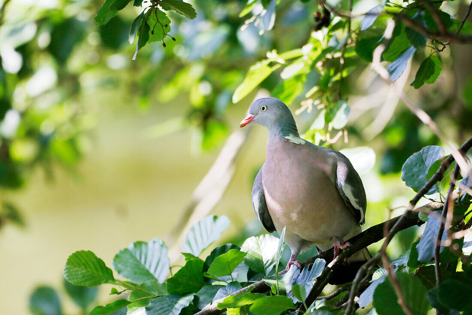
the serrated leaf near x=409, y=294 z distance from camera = 0.810 m.
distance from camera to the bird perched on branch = 1.115 m.
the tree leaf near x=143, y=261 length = 0.096 m.
